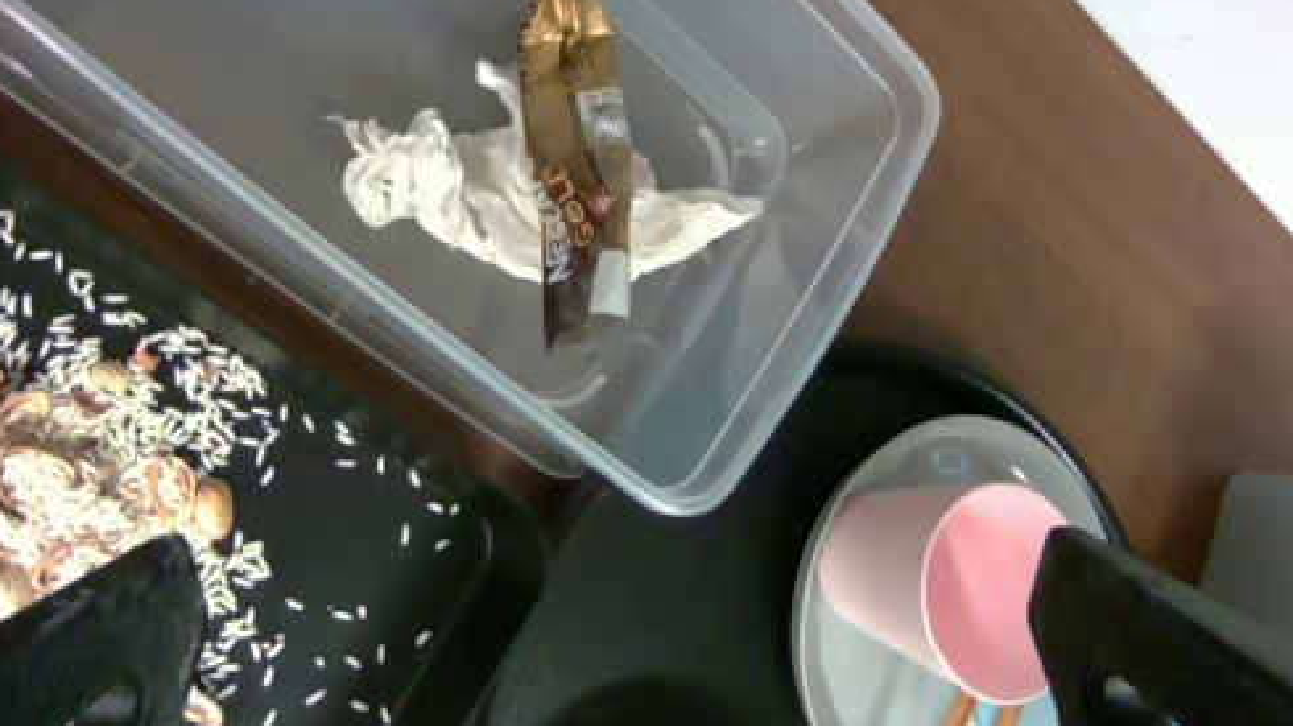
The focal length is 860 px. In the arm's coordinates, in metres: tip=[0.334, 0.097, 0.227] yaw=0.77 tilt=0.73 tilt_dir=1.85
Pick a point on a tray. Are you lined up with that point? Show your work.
Tray: at (439, 587)
Where the gripper would land, going straight down: (367, 474)
Error right in the image ≈ 0.028 m
Error up in the image ≈ -0.041 m
Image right, in the arm's axes = (cos(yaw), sin(yaw)) = (cos(0.77), sin(0.77)) = (0.718, 0.696)
Image up, in the arm's axes = (-sin(yaw), cos(yaw)) = (-0.696, 0.718)
Move = error right * image right + error up * image up = 0.028 * (0.718, 0.696) + (-0.041) * (-0.696, 0.718) = (0.049, -0.010) m
New position = tip + move = (0.334, 0.097) + (0.049, -0.010) = (0.383, 0.087) m
Distance to move = sqrt(0.049^2 + (-0.010)^2) = 0.050 m
Lined up (within 0.02 m)? 0.050 >= 0.02, so no
